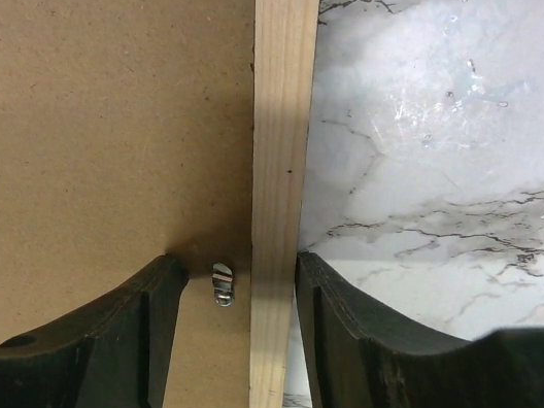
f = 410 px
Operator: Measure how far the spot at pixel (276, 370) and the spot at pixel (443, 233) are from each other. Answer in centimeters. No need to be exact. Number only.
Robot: 9
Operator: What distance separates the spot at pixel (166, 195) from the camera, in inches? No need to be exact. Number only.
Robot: 5
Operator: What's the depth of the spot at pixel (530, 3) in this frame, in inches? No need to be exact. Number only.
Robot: 4
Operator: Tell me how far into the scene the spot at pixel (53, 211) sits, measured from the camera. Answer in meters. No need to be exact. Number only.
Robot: 0.14
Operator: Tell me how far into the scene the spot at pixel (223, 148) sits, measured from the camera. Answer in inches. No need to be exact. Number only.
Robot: 5
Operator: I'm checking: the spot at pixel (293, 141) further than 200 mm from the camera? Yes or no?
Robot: no
